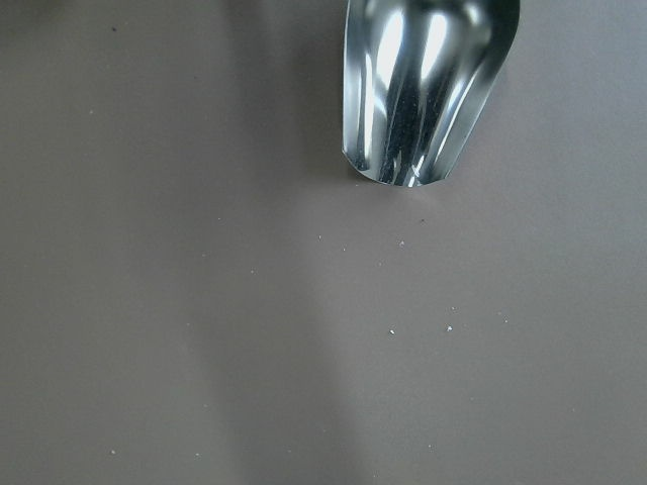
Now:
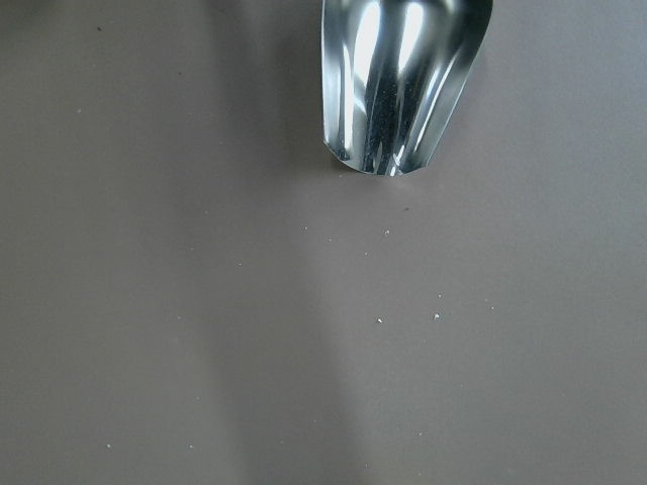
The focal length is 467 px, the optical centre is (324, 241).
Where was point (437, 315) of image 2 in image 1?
[449, 328]
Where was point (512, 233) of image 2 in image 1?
[527, 248]
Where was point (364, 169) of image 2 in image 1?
[381, 179]
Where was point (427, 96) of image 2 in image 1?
[448, 108]
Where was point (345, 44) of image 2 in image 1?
[367, 53]
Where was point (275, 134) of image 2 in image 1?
[291, 141]
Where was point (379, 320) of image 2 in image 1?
[391, 331]
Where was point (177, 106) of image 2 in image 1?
[192, 110]
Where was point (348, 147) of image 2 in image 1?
[367, 156]
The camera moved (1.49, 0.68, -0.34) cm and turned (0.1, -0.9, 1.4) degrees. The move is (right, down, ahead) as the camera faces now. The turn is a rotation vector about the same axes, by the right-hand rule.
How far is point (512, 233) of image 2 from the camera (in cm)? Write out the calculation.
Match in image 1: (527, 248)
Lens distortion: small
With the camera's turn undone = (527, 248) rotated by (-0.1, 0.9, -1.4) degrees = (536, 244)
Parallax in x = 536 - 512 = 24 px
Pixels from centre = 536 - 324 = 212 px
Depth = (focal length * move right - pixels from centre * move ahead) / parallax = (467 * 1.49 - 212 * (-0.34)) / 24 = (695.83 - (-72.08)) / 24 = 767.91 / 24 = 32.0 cm
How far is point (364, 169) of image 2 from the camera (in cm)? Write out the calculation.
Match in image 1: (381, 179)
Lens distortion: small
With the camera's turn undone = (381, 179) rotated by (-0.1, 0.9, -1.4) degrees = (387, 178)
Parallax in x = 387 - 364 = 23 px
Pixels from centre = 387 - 324 = 63 px
Depth = (focal length * move right - pixels from centre * move ahead) / parallax = (467 * 1.49 - 63 * (-0.34)) / 23 = (695.83 - (-21.42)) / 23 = 717.25 / 23 = 31.2 cm
